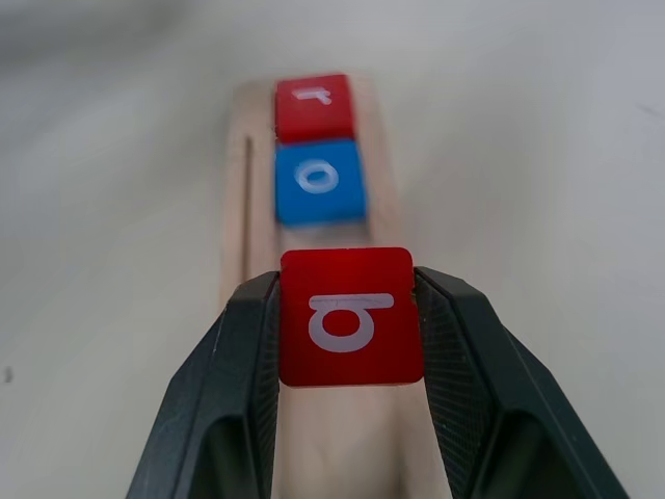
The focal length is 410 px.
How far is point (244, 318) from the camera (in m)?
0.072
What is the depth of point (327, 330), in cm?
9.4
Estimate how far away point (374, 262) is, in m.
0.100
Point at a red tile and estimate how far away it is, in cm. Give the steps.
Location: (313, 106)
Opposite edges: (275, 111), (351, 106)
Apparent size = √((351 − 275)² + (111 − 106)²) = 76 px
True size ≈ 2.9 cm
Depth = focal length × true size / apparent size = 410 × 2.9 / 76 = 15.6 cm
